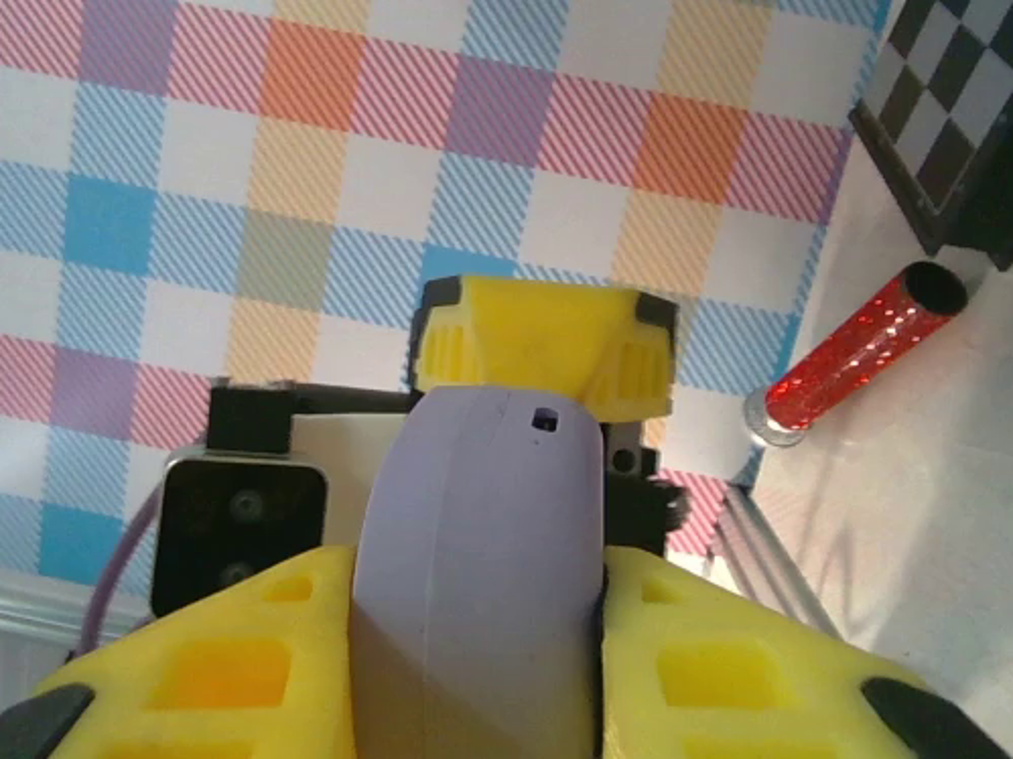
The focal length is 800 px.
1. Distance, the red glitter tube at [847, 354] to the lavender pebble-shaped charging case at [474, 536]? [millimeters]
507 mm
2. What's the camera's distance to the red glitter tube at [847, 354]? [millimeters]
523 mm
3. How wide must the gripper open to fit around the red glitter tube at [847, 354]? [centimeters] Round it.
4 cm
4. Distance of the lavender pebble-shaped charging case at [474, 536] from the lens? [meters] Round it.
0.08 m
